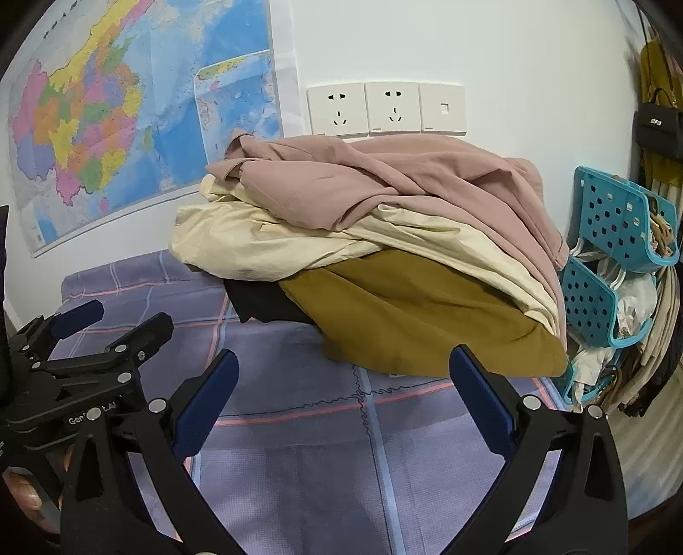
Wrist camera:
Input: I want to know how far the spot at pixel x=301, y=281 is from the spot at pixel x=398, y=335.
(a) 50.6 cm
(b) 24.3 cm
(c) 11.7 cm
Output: (c)
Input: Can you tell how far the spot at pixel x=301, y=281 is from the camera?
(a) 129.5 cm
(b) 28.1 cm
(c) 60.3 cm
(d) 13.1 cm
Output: (b)
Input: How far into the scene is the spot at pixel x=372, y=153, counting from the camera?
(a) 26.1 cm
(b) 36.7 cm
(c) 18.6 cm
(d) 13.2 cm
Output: (a)
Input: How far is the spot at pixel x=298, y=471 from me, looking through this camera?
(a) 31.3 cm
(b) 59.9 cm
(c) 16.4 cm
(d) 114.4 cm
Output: (c)
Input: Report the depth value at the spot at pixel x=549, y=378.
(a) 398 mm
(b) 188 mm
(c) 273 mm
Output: (b)
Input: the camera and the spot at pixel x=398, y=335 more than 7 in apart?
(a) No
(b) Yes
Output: (b)
